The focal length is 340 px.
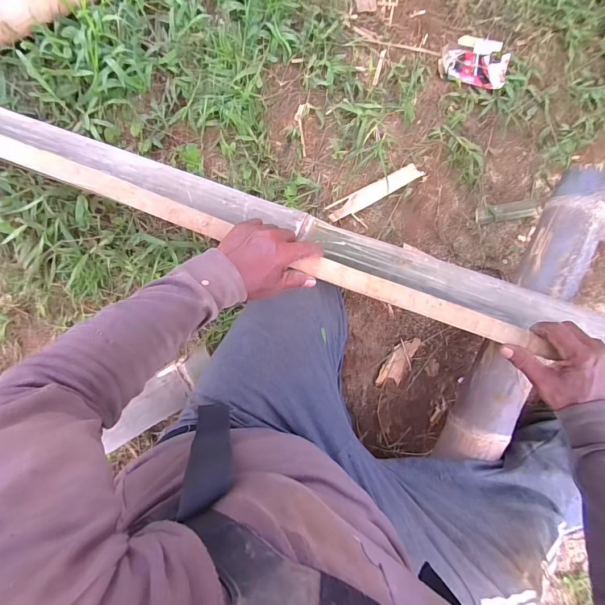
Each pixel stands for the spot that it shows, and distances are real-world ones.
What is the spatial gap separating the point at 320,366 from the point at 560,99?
0.82m

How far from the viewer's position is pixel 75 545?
0.15 metres

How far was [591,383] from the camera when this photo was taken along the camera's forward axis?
397 mm

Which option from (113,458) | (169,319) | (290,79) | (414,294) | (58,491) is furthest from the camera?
(290,79)

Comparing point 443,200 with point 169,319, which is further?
point 443,200

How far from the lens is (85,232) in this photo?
65.3cm

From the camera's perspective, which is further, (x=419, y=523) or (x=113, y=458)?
(x=113, y=458)

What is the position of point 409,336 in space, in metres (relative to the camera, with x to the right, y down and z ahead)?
(0.222, 0.071, 0.704)

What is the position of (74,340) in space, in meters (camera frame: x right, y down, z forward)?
(-0.191, 0.032, 0.283)

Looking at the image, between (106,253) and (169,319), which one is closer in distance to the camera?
(169,319)

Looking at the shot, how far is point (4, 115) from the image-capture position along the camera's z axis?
54.0 centimetres

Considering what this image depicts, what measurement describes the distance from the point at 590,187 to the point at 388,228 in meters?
0.34

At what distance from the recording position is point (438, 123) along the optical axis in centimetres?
71.3

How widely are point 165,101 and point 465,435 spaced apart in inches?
33.44

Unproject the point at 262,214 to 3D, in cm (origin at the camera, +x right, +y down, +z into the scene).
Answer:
(-6.2, -13.6, 51.8)

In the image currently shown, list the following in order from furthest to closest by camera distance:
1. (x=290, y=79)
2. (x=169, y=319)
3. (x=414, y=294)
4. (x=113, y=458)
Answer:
(x=290, y=79) → (x=113, y=458) → (x=414, y=294) → (x=169, y=319)

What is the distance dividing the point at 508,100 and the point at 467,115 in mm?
103

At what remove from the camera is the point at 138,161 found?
1.755ft

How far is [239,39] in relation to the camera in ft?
2.21

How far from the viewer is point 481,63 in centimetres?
73.4

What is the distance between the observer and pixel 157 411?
580 millimetres

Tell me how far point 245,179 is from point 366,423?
0.55 m

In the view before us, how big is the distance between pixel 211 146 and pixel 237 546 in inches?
27.54
